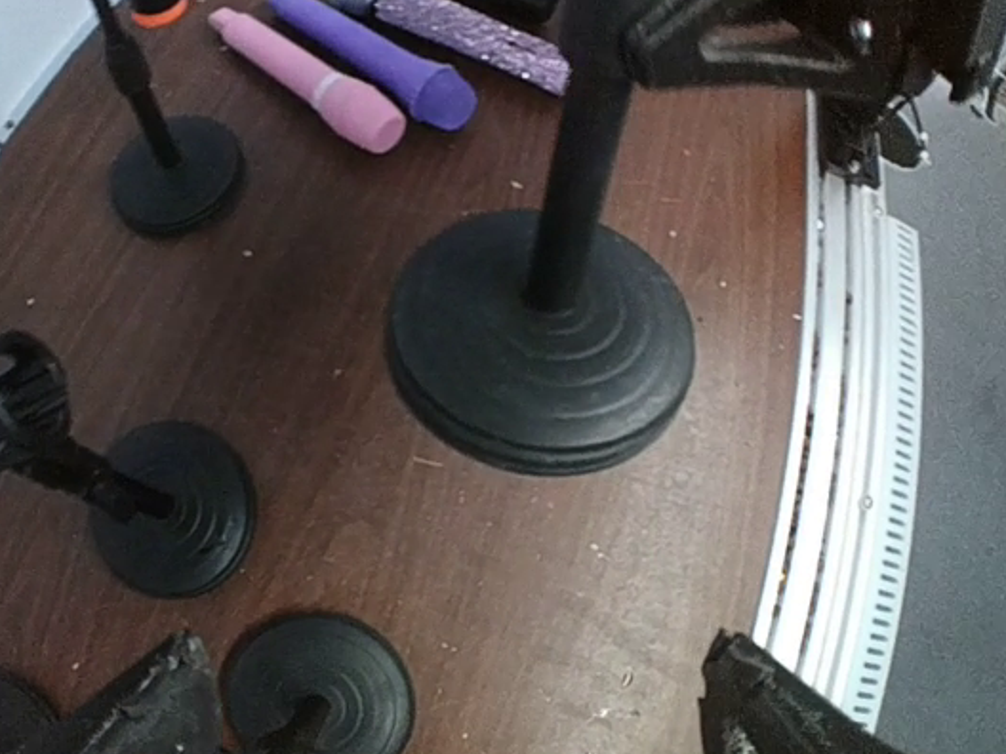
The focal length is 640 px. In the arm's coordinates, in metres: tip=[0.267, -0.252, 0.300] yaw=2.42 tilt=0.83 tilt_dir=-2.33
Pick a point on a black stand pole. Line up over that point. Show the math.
Black stand pole: at (540, 345)
Where the gripper would land: (437, 623)
Offset right in the picture ≈ 0.030 m
Offset up in the picture ≈ 0.093 m
Picture right, in the arm's axes = (cos(yaw), sin(yaw)) = (cos(2.42), sin(2.42)) = (-0.751, 0.661)
Picture up, in the arm's axes = (-sin(yaw), cos(yaw)) = (-0.661, -0.751)
Move = offset right · picture right + offset up · picture up = 0.030 · (-0.751, 0.661) + 0.093 · (-0.661, -0.751) = (-0.084, -0.050) m
New position = tip + move = (0.267, -0.252) + (-0.084, -0.050) = (0.183, -0.302) m
Distance to move = √((-0.084)² + (-0.050)²) = 0.098 m
Lined up before moving (within 0.02 m)? 0.098 ≥ 0.02, so no
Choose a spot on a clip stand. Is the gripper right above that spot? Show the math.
Clip stand: at (172, 492)
Where the gripper would land: (437, 623)
Offset right in the picture ≈ -0.162 m
Offset up in the picture ≈ 0.069 m
Picture right, in the arm's axes = (cos(yaw), sin(yaw)) = (cos(2.42), sin(2.42)) = (-0.751, 0.661)
Picture up, in the arm's axes = (-sin(yaw), cos(yaw)) = (-0.661, -0.751)
Move = offset right · picture right + offset up · picture up = -0.162 · (-0.751, 0.661) + 0.069 · (-0.661, -0.751) = (0.076, -0.159) m
New position = tip + move = (0.267, -0.252) + (0.076, -0.159) = (0.343, -0.411) m
Distance to move = √(0.076² + (-0.159)²) = 0.176 m
Lined up (within 0.02 m)? 0.176 ≥ 0.02, so no
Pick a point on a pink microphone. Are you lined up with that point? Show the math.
Pink microphone: at (353, 107)
Where the gripper would land: (437, 623)
Offset right in the picture ≈ -0.068 m
Offset up in the picture ≈ 0.349 m
Picture right, in the arm's axes = (cos(yaw), sin(yaw)) = (cos(2.42), sin(2.42)) = (-0.751, 0.661)
Picture up, in the arm's axes = (-sin(yaw), cos(yaw)) = (-0.661, -0.751)
Move = offset right · picture right + offset up · picture up = -0.068 · (-0.751, 0.661) + 0.349 · (-0.661, -0.751) = (-0.180, -0.307) m
New position = tip + move = (0.267, -0.252) + (-0.180, -0.307) = (0.087, -0.559) m
Distance to move = √((-0.180)² + (-0.307)²) = 0.356 m
Lined up (within 0.02 m)? 0.356 ≥ 0.02, so no
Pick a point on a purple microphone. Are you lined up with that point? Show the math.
Purple microphone: at (439, 98)
Where the gripper would land: (437, 623)
Offset right in the picture ≈ -0.005 m
Offset up in the picture ≈ 0.365 m
Picture right, in the arm's axes = (cos(yaw), sin(yaw)) = (cos(2.42), sin(2.42)) = (-0.751, 0.661)
Picture up, in the arm's axes = (-sin(yaw), cos(yaw)) = (-0.661, -0.751)
Move = offset right · picture right + offset up · picture up = -0.005 · (-0.751, 0.661) + 0.365 · (-0.661, -0.751) = (-0.238, -0.277) m
New position = tip + move = (0.267, -0.252) + (-0.238, -0.277) = (0.029, -0.529) m
Distance to move = √((-0.238)² + (-0.277)²) = 0.365 m
Lined up (within 0.02 m)? 0.365 ≥ 0.02, so no
